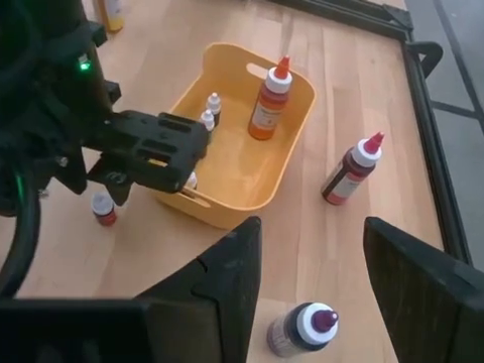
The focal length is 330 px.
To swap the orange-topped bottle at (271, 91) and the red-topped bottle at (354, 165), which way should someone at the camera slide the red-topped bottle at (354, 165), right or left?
left
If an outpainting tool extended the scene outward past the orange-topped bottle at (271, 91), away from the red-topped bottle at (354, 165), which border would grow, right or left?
left
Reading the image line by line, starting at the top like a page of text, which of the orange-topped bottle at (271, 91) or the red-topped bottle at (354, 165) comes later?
the red-topped bottle
